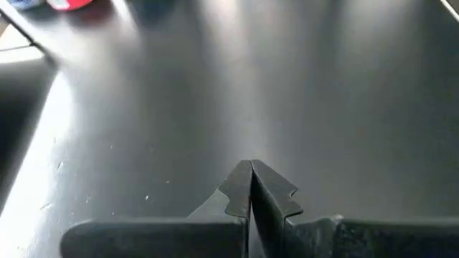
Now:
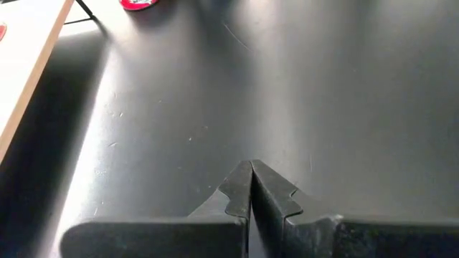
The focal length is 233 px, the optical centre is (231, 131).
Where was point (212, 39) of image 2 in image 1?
[174, 71]
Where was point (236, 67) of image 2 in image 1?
[201, 105]
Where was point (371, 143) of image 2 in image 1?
[359, 196]
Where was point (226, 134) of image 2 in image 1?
[191, 188]
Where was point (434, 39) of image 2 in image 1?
[409, 75]
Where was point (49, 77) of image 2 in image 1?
out of view
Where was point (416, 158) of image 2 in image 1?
[411, 212]
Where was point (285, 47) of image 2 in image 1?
[256, 82]
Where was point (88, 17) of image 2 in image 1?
[29, 43]
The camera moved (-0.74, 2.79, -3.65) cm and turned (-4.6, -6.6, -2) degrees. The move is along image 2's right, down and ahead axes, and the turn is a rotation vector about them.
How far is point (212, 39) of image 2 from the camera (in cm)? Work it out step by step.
Match in image 1: (174, 71)
Lens distortion: small
With the camera's turn undone = (174, 71) rotated by (4.6, 6.6, 2) degrees = (203, 51)
Parallax in y = 51 - 39 = 12 px
Pixels from centre = 51 - 131 = -80 px
Depth = (focal length * move down - pixels from centre * move ahead) / parallax = (233 * 2.79 - (-80) * (-3.65)) / 12 = (650.07 - 292) / 12 = 358.07 / 12 = 29.8 cm
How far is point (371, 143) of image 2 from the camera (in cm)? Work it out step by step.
Match in image 1: (359, 196)
Lens distortion: small
With the camera's turn undone = (359, 196) rotated by (4.6, 6.6, 2) degrees = (391, 185)
Parallax in y = 185 - 143 = 42 px
Pixels from centre = 185 - 131 = 54 px
Depth = (focal length * move down - pixels from centre * move ahead) / parallax = (233 * 2.79 - 54 * (-3.65)) / 42 = (650.07 - (-197.1)) / 42 = 847.17 / 42 = 20.2 cm
